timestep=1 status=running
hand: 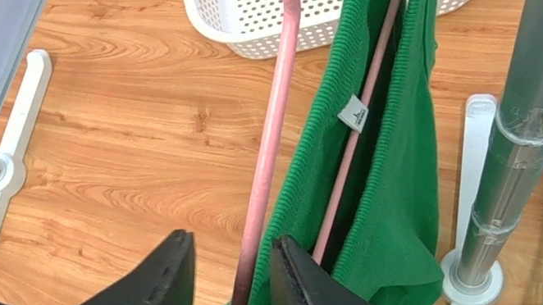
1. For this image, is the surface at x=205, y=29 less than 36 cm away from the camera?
Nope
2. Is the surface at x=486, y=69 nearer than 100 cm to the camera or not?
Yep
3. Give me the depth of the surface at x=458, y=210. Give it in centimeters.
54.1
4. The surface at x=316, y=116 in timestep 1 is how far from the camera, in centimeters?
19.6
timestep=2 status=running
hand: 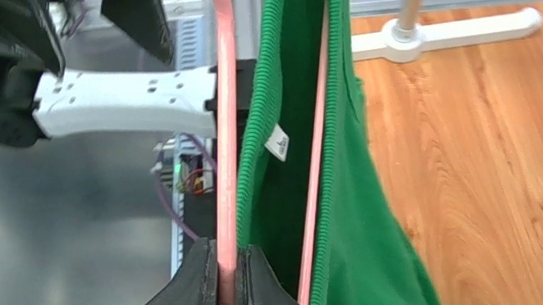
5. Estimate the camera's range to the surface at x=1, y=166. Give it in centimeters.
66.9
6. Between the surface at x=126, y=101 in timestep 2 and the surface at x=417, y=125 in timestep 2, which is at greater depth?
surface at x=417, y=125 in timestep 2
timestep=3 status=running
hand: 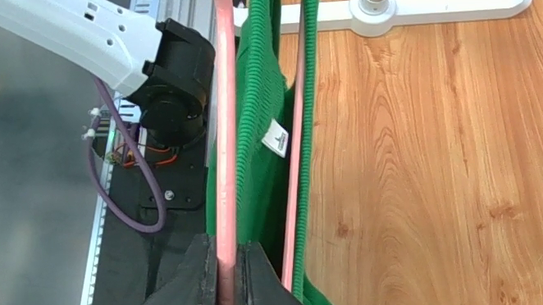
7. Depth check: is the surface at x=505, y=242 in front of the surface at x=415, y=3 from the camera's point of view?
Yep
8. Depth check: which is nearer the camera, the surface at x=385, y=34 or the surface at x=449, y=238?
surface at x=449, y=238
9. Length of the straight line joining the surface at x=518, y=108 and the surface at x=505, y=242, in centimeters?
16.4
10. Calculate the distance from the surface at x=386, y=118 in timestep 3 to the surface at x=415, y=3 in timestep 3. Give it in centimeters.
15.8
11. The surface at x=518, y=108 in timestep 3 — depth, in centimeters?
62.5
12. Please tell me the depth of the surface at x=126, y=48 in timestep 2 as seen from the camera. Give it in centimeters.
78.0
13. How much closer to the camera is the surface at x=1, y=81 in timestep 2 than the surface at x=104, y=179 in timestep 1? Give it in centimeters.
11.3
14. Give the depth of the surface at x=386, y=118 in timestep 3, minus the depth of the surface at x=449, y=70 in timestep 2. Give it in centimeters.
-11.2
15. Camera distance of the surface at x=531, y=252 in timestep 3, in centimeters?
54.7
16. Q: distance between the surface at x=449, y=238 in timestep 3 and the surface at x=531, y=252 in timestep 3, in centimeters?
8.0
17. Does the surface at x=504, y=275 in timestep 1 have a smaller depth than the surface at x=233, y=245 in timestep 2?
Nope
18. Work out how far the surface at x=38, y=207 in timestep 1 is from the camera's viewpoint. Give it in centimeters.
67.4
